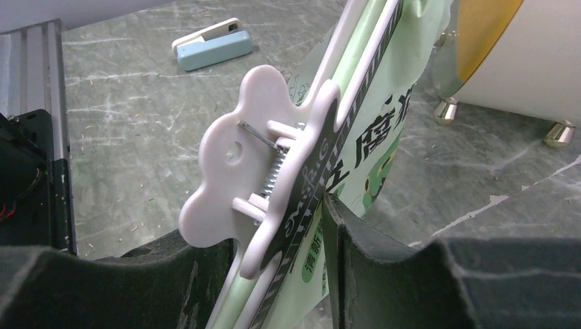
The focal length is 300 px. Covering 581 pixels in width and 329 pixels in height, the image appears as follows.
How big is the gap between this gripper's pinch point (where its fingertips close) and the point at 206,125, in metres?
0.25

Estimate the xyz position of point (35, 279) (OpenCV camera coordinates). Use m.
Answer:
(-0.029, 0.013, 0.033)

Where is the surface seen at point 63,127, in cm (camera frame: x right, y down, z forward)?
(-29.4, -4.6, 37.2)

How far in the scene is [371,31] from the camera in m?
0.10

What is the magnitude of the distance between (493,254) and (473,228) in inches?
12.33

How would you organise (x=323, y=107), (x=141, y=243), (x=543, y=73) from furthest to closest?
(x=141, y=243)
(x=543, y=73)
(x=323, y=107)

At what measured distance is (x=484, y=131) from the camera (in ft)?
1.16

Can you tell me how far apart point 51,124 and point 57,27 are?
0.20 m

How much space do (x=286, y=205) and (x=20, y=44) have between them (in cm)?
58.5

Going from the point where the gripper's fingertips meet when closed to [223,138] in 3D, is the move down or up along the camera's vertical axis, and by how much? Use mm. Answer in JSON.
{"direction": "up", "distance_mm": 25}

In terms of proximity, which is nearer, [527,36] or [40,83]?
[527,36]

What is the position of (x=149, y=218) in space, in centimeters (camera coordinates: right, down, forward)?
(-15.4, 5.9, 31.1)

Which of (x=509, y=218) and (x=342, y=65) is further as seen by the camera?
(x=509, y=218)

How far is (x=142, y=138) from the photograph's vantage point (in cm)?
36.0

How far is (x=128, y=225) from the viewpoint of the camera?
12.12 inches

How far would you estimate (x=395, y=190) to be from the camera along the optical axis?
32.0 centimetres

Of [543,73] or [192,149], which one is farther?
[192,149]

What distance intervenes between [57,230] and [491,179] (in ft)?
1.52

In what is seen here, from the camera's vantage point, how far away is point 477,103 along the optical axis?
302 millimetres

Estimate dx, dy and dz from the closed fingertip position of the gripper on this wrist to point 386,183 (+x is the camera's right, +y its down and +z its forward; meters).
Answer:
(0.104, 0.003, 0.175)

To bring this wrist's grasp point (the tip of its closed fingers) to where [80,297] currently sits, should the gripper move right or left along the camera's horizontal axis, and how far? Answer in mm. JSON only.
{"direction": "left", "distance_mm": 17}

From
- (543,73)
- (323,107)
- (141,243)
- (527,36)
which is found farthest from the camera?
(141,243)

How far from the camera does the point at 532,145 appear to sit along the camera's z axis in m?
0.34

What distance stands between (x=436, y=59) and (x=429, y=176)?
153 millimetres

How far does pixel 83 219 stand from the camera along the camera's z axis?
0.31 meters

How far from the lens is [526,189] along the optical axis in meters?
0.32

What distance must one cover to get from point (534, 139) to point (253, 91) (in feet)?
1.31
